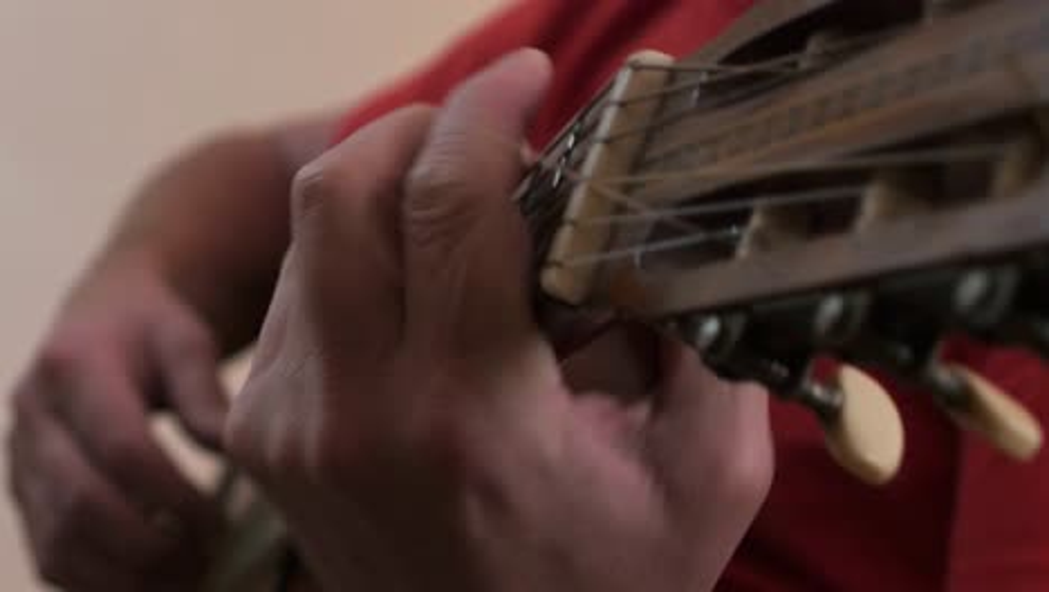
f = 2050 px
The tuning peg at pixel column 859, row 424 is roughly 1.4 cm across.
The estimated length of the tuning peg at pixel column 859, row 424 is 2.2 cm.
